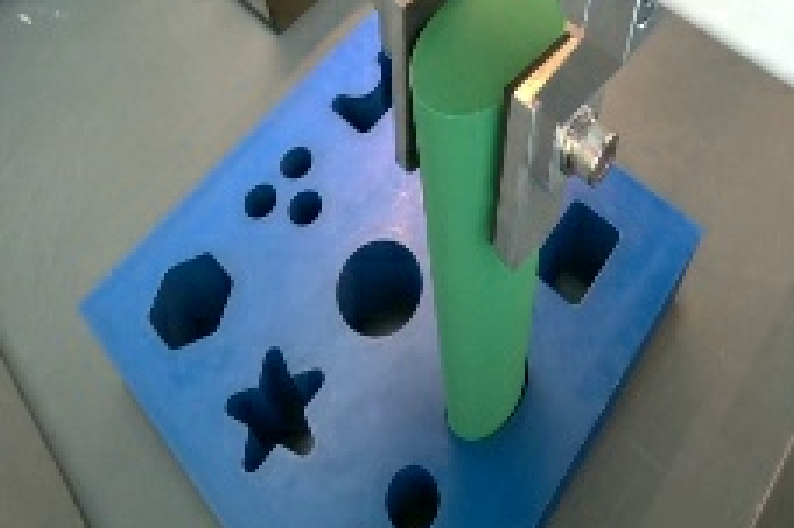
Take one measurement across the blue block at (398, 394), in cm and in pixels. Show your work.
Actual size ≈ 23.2 cm
Edges: (144, 244), (556, 488)
Apparent size = √((556 − 144)² + (488 − 244)²) = 479 px
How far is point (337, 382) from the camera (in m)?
0.253
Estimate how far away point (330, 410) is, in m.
0.248
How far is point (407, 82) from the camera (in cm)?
13.6
